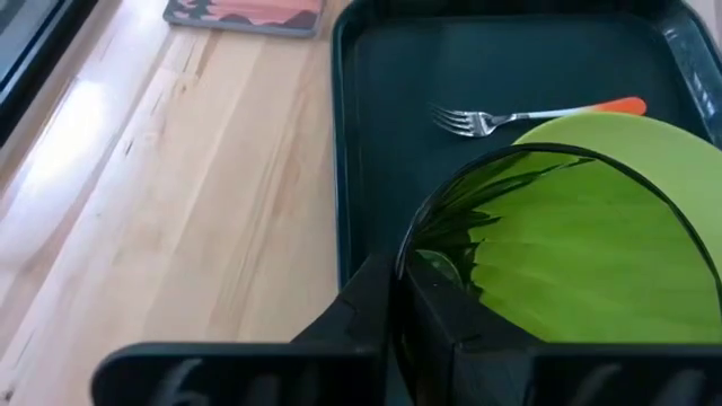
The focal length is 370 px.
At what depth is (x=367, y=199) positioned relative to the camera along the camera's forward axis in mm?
302

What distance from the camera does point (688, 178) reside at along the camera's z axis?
0.300 meters

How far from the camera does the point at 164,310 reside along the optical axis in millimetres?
269

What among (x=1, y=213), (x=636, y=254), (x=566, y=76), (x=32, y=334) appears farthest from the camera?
(x=566, y=76)

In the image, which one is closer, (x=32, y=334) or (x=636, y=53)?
(x=32, y=334)

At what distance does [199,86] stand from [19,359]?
0.826 ft

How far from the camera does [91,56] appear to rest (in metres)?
0.349

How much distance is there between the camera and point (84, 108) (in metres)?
0.328

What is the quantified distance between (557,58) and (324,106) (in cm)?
23.5

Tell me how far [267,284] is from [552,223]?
0.207 metres

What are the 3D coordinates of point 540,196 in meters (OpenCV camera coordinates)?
(0.067, -0.003, 0.137)

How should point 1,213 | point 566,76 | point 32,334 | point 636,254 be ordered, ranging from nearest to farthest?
point 636,254
point 32,334
point 1,213
point 566,76

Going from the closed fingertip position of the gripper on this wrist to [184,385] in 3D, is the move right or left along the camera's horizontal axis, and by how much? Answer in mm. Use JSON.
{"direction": "left", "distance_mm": 28}

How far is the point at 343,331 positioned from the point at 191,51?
0.377 metres

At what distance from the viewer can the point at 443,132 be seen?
12.83 inches

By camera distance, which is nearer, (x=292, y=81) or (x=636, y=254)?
(x=636, y=254)

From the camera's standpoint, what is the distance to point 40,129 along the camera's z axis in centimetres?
32.0

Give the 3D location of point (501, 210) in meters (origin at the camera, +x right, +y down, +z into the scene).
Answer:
(0.054, 0.002, 0.143)

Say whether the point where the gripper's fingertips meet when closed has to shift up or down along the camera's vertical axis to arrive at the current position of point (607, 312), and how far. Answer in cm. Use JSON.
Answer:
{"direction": "down", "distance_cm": 1.9}

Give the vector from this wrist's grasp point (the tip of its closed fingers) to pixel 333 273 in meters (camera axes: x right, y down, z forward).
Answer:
(-0.033, 0.033, 0.172)

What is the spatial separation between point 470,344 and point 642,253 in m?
0.107

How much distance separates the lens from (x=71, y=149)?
31.4cm

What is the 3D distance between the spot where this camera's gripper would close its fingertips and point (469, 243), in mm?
54

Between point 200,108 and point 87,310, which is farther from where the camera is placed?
point 200,108

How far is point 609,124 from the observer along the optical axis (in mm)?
309

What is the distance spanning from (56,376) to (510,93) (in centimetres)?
42.7

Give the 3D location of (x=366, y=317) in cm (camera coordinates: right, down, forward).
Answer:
(0.0, 2.0, 6.6)
